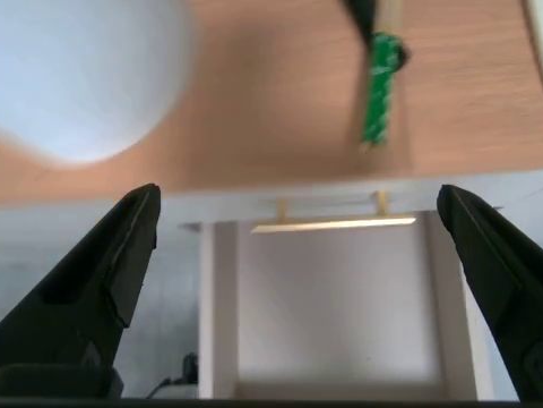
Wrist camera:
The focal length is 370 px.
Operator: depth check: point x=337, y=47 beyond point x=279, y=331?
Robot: no
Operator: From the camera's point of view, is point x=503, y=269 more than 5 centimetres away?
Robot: yes
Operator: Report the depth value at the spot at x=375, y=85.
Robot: 22.2 centimetres
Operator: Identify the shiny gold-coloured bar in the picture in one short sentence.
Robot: It is a drawer handle.
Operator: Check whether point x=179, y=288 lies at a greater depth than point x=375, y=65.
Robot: yes
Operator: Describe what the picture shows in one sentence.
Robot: Two black gripper fingers reach over an open, empty-looking drawer with a gold handle, below a wooden surface holding a rounded white object and a thin item with a green patterned section.
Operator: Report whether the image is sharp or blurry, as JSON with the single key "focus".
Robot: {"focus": "blurry"}
